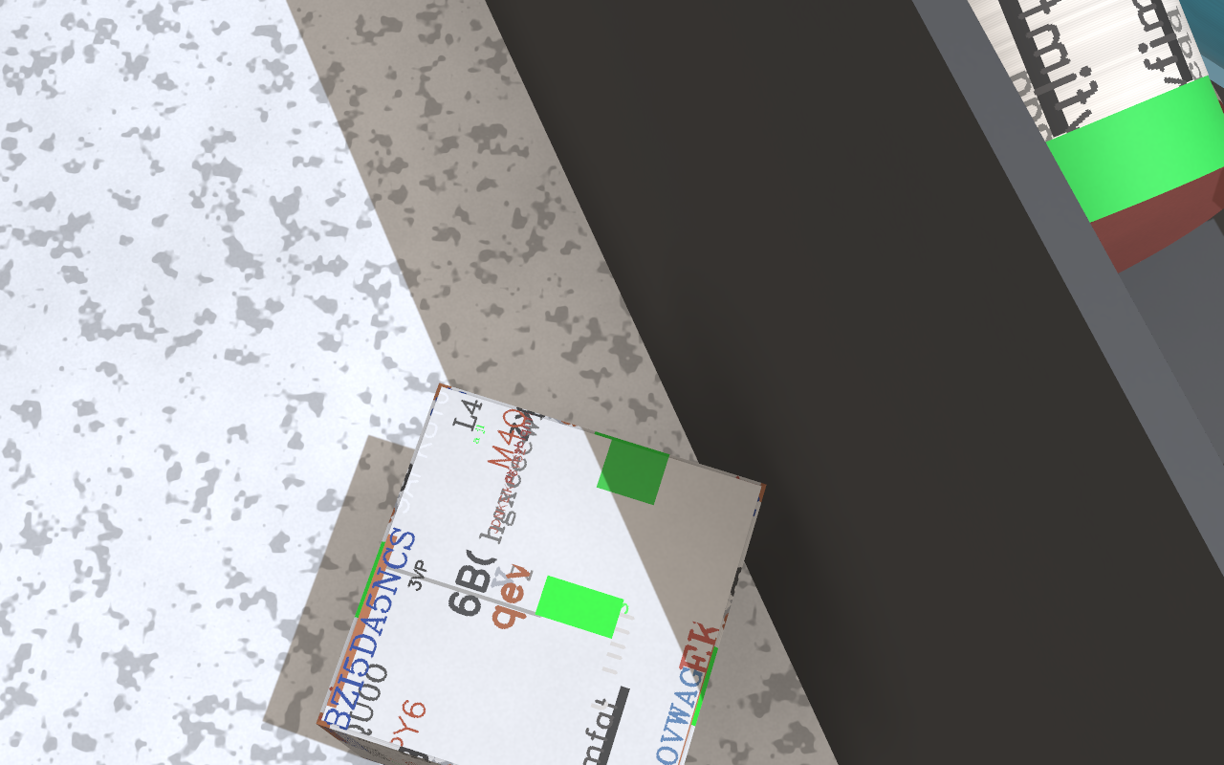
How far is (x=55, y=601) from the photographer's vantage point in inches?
14.50

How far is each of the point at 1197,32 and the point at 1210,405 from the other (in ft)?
0.321

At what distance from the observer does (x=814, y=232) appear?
0.757ft

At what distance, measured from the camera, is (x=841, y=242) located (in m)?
0.221

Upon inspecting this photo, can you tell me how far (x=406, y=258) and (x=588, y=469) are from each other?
0.108m

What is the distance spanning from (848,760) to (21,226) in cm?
22.2

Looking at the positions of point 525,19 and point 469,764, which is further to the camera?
point 525,19

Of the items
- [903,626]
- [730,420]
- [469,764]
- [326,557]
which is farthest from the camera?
[326,557]

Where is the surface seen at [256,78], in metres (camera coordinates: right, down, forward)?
(-0.085, -0.073, 0.406)

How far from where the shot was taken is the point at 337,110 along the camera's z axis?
1.327 ft

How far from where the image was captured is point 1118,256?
0.376 meters

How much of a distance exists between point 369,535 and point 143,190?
0.099 m

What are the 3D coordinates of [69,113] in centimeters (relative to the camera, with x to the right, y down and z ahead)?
(-12.9, -6.4, 40.2)

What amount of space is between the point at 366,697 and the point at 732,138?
0.381 feet

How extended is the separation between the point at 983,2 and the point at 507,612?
131 mm

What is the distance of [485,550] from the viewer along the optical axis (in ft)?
0.986

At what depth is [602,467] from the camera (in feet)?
1.002

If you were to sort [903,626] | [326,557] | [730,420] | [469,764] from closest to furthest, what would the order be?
[903,626] < [469,764] < [730,420] < [326,557]

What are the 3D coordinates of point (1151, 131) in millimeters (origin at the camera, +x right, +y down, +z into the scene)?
(88, -41, 276)

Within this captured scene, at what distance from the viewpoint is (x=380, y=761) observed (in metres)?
0.351

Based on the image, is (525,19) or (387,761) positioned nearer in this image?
(387,761)

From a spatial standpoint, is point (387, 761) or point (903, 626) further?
point (387, 761)

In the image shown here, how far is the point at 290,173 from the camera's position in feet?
1.310
